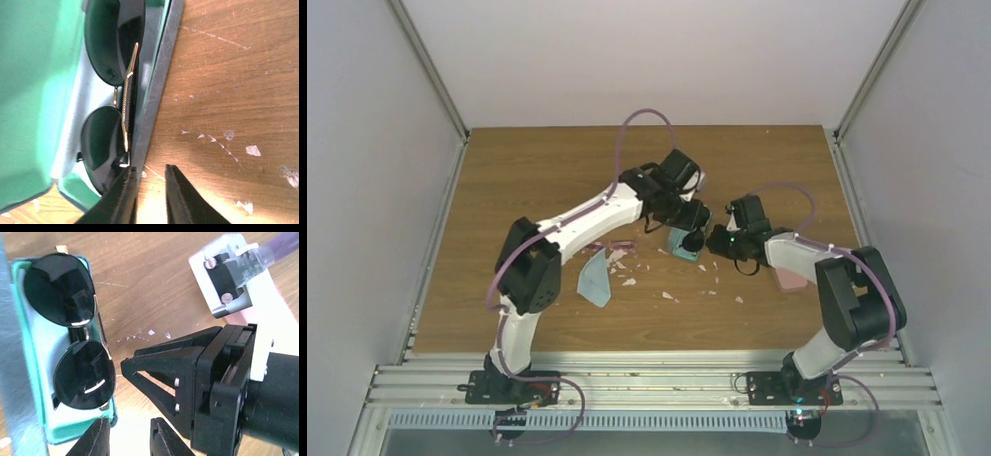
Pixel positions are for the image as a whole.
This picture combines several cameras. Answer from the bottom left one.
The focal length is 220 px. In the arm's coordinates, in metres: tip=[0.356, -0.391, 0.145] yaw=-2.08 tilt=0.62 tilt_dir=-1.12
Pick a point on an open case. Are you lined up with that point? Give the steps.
Open case: at (69, 425)
Spot straight below the gripper: (83, 398)
Offset right in the image ≈ -0.010 m
Offset up in the image ≈ -0.026 m
Image right, in the arm's axes = (cos(yaw), sin(yaw)) = (cos(-2.08), sin(-2.08)) = (-0.487, -0.873)
Image up, in the arm's axes = (-sin(yaw), cos(yaw)) = (0.873, -0.487)
Move = offset right × image right + offset up × image up = -0.010 × (-0.487, -0.873) + (-0.026) × (0.873, -0.487) = (-0.018, 0.021) m
Goal = tip + move = (0.356, -0.391) + (-0.018, 0.021) = (0.338, -0.370) m
Length of the move = √((-0.018)² + 0.021²) = 0.028 m
Lined up (within 0.02 m)? 0.028 ≥ 0.02, so no
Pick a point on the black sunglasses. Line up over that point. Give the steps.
Black sunglasses: at (75, 327)
Spot straight below the gripper: (83, 398)
Offset right in the image ≈ -0.007 m
Offset up in the image ≈ 0.061 m
Image right, in the arm's axes = (cos(yaw), sin(yaw)) = (cos(-2.08), sin(-2.08)) = (-0.487, -0.873)
Image up, in the arm's axes = (-sin(yaw), cos(yaw)) = (0.873, -0.487)
Move = offset right × image right + offset up × image up = -0.007 × (-0.487, -0.873) + 0.061 × (0.873, -0.487) = (0.057, -0.024) m
Goal = tip + move = (0.356, -0.391) + (0.057, -0.024) = (0.413, -0.415) m
Length of the move = √(0.057² + (-0.024)²) = 0.062 m
Lined up to begin with (within 0.02 m)? 0.062 ≥ 0.02, so no
